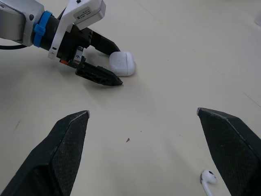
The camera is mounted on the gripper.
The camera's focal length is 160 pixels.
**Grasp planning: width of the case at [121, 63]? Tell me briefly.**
Just about 45 mm.

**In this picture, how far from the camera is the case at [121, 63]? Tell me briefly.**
Close to 279 mm.

